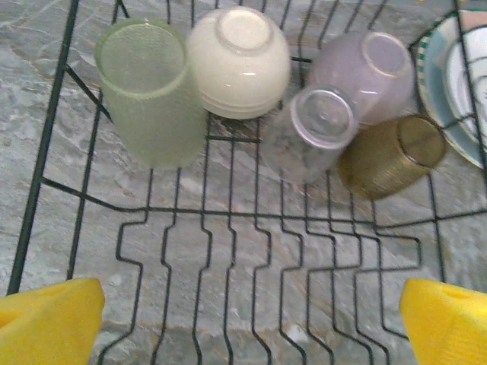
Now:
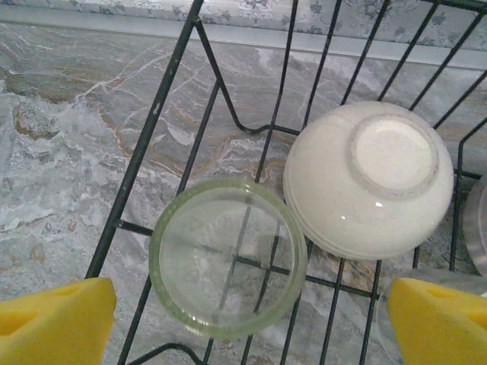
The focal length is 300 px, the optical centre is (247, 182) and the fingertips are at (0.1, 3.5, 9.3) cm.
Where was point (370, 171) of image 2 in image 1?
[232, 39]
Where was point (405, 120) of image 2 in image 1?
[251, 11]
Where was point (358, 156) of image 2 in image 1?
[223, 31]
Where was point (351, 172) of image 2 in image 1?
[220, 41]
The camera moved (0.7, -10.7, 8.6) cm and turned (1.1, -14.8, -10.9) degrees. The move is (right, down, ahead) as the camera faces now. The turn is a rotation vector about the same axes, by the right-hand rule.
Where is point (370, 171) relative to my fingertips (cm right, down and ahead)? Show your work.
Same point in image 1: (232, 39)
Lens distortion: small
Without the rotation = (232, 39) rotated by (-1.1, 14.8, 10.9) degrees = (338, 49)
Disparity in y = 49 - 171 = -122 px
Pixels from centre = 49 - 182 = -133 px
Depth = (focal length * move down - pixels from centre * move ahead) / disparity = (300 * (-10.7) - (-133) * 8.6) / (-122) = (-3210 - (-1143.8)) / (-122) = -2066.2 / (-122) = 16.9 cm
Right of the camera ~ 7.1 cm
Down from the camera ~ -0.7 cm
Offset = (right, down, depth) - fingertips = (7.1, -0.7, 16.9) - (0.1, 3.5, 9.3) = (7.0, -4.2, 7.6) cm
If I closed now, would that point be between the fingertips? no
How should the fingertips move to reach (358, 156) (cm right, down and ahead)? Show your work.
Same point in image 1: (223, 31)
Lens distortion: small
Without the rotation = (223, 31) rotated by (-1.1, 14.8, 10.9) degrees = (330, 40)
Disparity in y = 40 - 156 = -116 px
Pixels from centre = 40 - 182 = -142 px
Depth = (focal length * move down - pixels from centre * move ahead) / disparity = (300 * (-10.7) - (-142) * 8.6) / (-116) = (-3210 - (-1221.2)) / (-116) = -1988.8 / (-116) = 17.1 cm
Right of the camera = (x - centre x) * depth / focal length = (358 - 247) * 17.1 / 300 = 6.3 cm
Down from the camera = (y - centre y) * depth / focal length = (156 - 182) * 17.1 / 300 = -1.5 cm
Offset = (right, down, depth) - fingertips = (6.3, -1.5, 17.1) - (0.1, 3.5, 9.3) = (6.2, -5.0, 7.8) cm
If I closed now, would that point be between the fingertips? no
